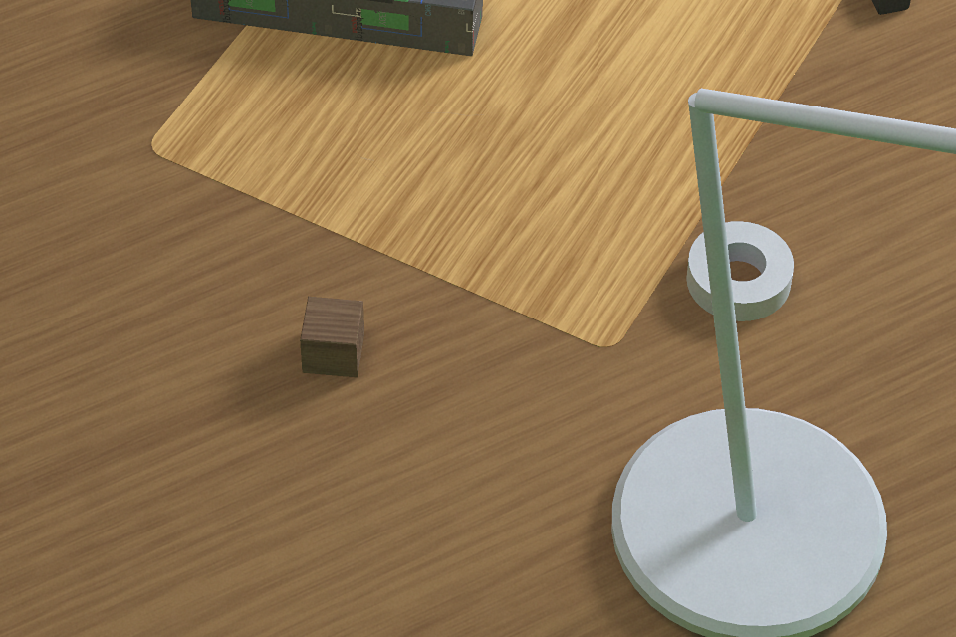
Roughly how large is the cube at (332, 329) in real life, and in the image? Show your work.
Actual size ~ 4.7 cm
Opposite edges: (328, 374), (335, 298)
Size in the image = sqrt((335 - 328)**2 + (374 - 298)**2) = 76 px
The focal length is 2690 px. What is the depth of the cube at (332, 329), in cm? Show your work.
Depth = focal length * actual size / size in the image = 2690 * 4.7 / 76 = 166.4 cm
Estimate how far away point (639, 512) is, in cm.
159.9
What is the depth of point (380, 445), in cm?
164.8
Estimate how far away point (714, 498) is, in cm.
160.5
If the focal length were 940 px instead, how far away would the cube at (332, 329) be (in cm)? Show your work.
Depth = focal length * actual size / size in the image = 940 * 4.7 / 76 = 58.1 cm
